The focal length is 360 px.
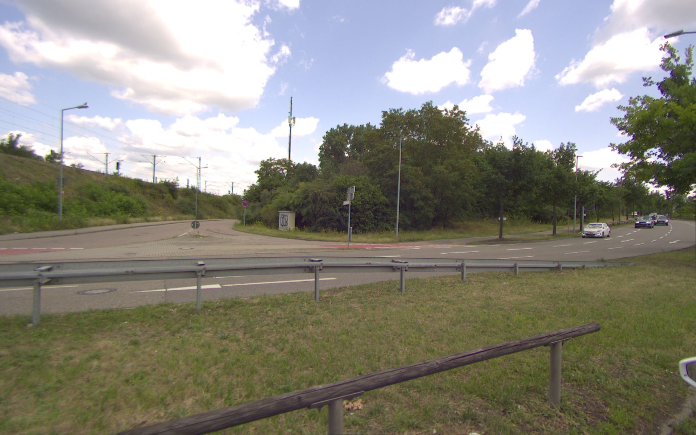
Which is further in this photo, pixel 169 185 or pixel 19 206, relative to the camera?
pixel 169 185

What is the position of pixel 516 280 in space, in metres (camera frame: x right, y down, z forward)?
(3.85, 1.36, 8.31)

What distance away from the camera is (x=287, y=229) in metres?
31.9

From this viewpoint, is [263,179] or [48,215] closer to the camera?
[48,215]

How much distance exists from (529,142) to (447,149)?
1131 centimetres

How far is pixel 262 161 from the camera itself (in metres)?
51.8

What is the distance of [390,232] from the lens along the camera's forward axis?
31398 mm

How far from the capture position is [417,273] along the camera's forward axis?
1022cm

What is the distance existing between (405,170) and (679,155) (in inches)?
1136

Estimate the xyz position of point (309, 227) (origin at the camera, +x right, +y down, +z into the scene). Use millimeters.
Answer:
(-4042, 710, 34543)

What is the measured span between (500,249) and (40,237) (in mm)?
26085

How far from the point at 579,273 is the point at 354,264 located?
6.57m

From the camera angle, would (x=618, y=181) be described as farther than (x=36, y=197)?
Yes

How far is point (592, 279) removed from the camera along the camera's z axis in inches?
342

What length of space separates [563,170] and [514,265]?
99.8 ft

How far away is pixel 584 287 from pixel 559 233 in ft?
103

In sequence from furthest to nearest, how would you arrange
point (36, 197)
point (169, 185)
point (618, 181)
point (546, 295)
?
point (618, 181), point (169, 185), point (36, 197), point (546, 295)

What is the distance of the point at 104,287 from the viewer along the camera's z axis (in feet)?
26.0

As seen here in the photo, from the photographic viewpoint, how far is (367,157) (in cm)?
4142

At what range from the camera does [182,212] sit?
57.6 metres

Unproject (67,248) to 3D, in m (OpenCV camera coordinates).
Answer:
(-13.03, 1.26, 16.43)

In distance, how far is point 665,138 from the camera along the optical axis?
12551 millimetres

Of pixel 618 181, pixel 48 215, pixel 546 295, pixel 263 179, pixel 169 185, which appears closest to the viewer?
pixel 546 295
